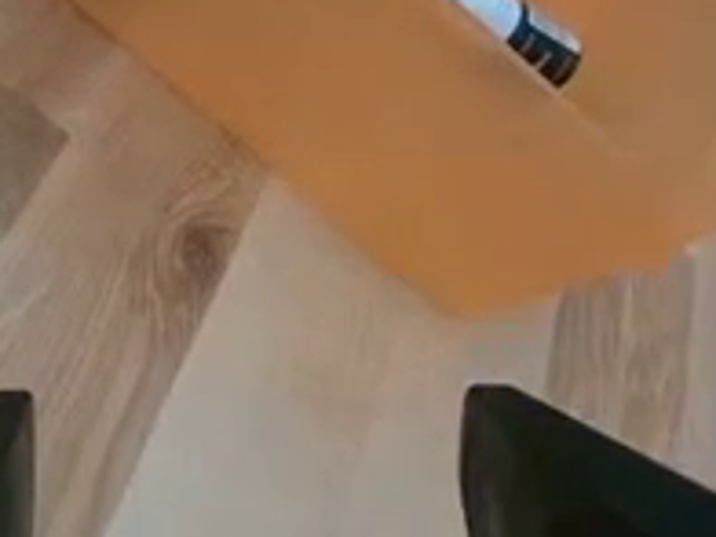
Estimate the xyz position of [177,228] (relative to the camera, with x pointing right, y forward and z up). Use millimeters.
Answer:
(-40, 253, 9)

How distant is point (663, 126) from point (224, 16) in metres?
0.132

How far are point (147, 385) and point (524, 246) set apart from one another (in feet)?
0.289

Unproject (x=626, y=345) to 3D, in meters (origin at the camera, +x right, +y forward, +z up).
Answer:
(0.070, 0.338, -0.021)

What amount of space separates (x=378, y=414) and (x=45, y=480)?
0.085 metres

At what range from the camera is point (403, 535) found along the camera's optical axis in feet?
0.830

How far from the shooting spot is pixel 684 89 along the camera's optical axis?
0.327 metres

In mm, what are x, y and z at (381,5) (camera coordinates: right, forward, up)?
(4, 235, 51)

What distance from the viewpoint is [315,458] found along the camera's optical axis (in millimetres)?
247

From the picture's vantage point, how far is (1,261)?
22.0 centimetres

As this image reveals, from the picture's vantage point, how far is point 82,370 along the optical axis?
0.220m

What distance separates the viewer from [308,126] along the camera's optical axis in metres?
0.263

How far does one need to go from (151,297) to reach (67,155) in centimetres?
3.5

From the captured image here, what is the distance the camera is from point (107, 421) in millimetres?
218

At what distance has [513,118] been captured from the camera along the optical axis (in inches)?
9.54

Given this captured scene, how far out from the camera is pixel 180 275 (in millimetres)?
247
